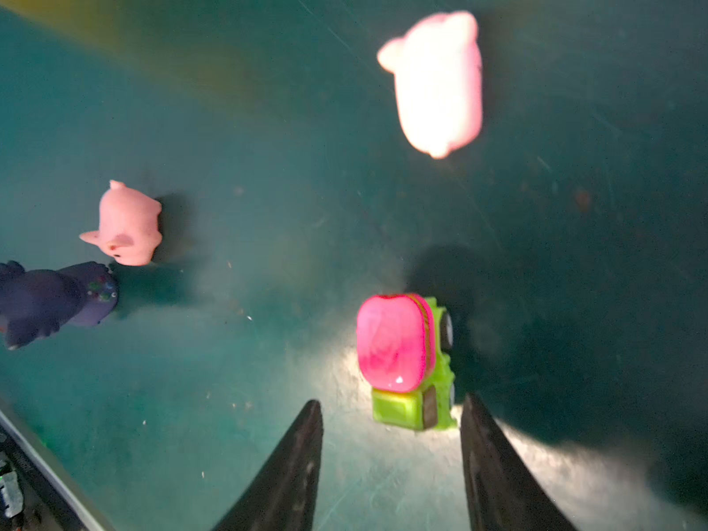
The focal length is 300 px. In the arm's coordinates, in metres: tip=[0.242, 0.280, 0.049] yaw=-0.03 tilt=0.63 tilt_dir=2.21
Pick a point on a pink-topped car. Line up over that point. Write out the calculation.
Pink-topped car: at (403, 358)
Where the gripper would land: (382, 412)
Error right in the picture ≈ 0.007 m
Error up in the picture ≈ 0.018 m
Picture right, in the arm's axes = (cos(yaw), sin(yaw)) = (cos(-0.03), sin(-0.03)) = (1.000, -0.030)
Picture up, in the arm's axes = (-sin(yaw), cos(yaw)) = (0.030, 1.000)
Move = error right × picture right + error up × picture up = 0.007 × (1.000, -0.030) + 0.018 × (0.030, 1.000) = (0.008, 0.018) m
New position = tip + move = (0.242, 0.280) + (0.008, 0.018) = (0.250, 0.298) m
Length of the move = √(0.008² + 0.018²) = 0.01970 m
Lined up before moving (within 0.02 m)? 0.01970 < 0.02, so yes
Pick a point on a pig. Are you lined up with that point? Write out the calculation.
Pig: at (435, 83)
Where the gripper would land: (382, 412)
Error right in the picture ≈ 0.016 m
Error up in the picture ≈ 0.101 m
Picture right, in the arm's axes = (cos(yaw), sin(yaw)) = (cos(-0.03), sin(-0.03)) = (1.000, -0.030)
Picture up, in the arm's axes = (-sin(yaw), cos(yaw)) = (0.030, 1.000)
Move = error right × picture right + error up × picture up = 0.016 × (1.000, -0.030) + 0.101 × (0.030, 1.000) = (0.019, 0.101) m
New position = tip + move = (0.242, 0.280) + (0.019, 0.101) = (0.261, 0.381) m
Length of the move = √(0.019² + 0.101²) = 0.103 m
Lined up (within 0.02 m)? 0.103 ≥ 0.02, so no
